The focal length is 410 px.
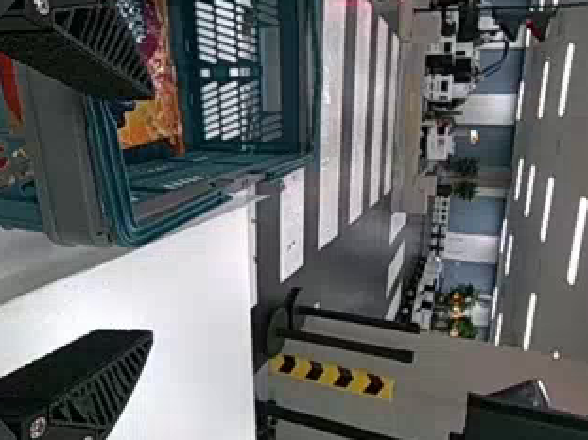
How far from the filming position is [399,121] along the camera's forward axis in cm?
655.5

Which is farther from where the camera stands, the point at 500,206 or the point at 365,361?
the point at 500,206

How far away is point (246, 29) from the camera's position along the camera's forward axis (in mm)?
451

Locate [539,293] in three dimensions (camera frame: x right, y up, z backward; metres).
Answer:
(4.582, -1.376, -7.471)

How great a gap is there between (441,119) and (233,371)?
937.7cm

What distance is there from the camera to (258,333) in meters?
2.503

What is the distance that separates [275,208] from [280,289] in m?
0.584

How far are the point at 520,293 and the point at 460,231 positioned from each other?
5.007 meters

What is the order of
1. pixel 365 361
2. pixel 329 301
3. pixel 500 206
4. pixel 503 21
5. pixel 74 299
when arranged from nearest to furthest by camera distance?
pixel 74 299
pixel 365 361
pixel 329 301
pixel 503 21
pixel 500 206

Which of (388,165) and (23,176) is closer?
(23,176)

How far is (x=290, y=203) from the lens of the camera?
2.735 metres

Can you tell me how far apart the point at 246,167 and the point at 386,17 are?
5255mm

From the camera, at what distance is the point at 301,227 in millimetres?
2981

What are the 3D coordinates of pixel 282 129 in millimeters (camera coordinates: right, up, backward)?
(-12, 102, -459)

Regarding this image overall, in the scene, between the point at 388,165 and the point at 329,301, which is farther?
the point at 388,165

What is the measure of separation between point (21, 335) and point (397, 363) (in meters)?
2.639

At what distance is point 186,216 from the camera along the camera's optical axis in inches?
10.10

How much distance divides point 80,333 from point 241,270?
28.8cm

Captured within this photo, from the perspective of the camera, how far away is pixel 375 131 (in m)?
4.930

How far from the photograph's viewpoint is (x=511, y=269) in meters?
11.037

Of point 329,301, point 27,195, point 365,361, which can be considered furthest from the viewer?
point 329,301

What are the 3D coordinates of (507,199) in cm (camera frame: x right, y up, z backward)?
(712.0, 69.6, -1338.7)

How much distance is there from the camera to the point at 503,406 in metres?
1.556
